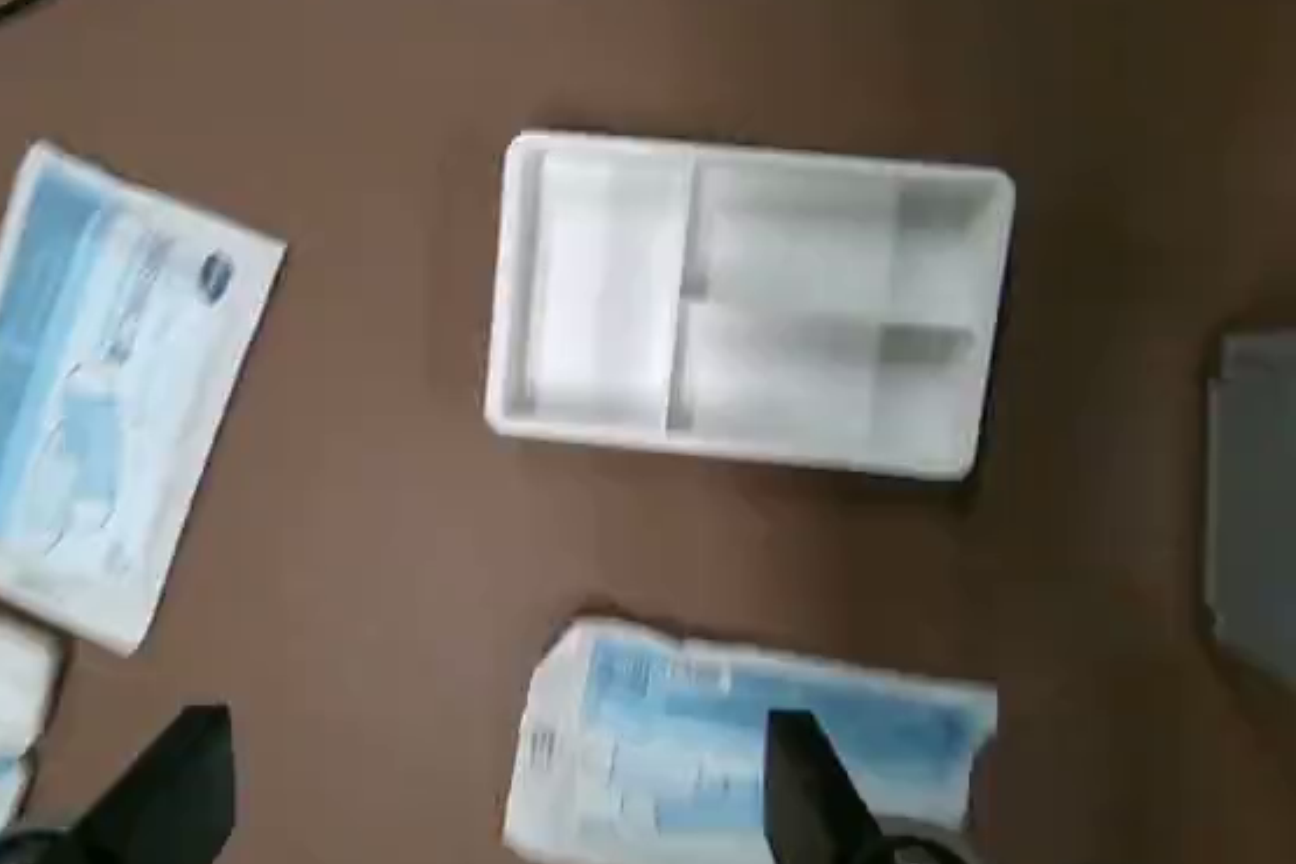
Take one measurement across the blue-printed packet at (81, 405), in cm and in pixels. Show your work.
Actual size ≈ 24.4 cm
Edge pixels: (11, 601), (157, 195)
Size in the image = √((157 − 11)² + (601 − 195)²) = 431 px
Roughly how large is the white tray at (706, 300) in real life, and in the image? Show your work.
Actual size ≈ 23.6 cm
Edge pixels: (497, 284), (993, 326)
Size in the image = √((993 − 497)² + (326 − 284)²) = 498 px
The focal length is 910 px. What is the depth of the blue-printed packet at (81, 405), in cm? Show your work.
Depth = focal length × actual size / size in the image = 910 × 24.4 / 431 = 51.5 cm
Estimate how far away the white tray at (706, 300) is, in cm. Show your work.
Depth = focal length × actual size / size in the image = 910 × 23.6 / 498 = 43.1 cm
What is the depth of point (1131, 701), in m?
0.47
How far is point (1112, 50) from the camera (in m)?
0.43
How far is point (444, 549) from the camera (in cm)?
49.1
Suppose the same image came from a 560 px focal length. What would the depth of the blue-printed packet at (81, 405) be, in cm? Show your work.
Depth = focal length × actual size / size in the image = 560 × 24.4 / 431 = 31.7 cm
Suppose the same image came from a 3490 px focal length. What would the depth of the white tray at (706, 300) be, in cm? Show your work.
Depth = focal length × actual size / size in the image = 3490 × 23.6 / 498 = 165.4 cm
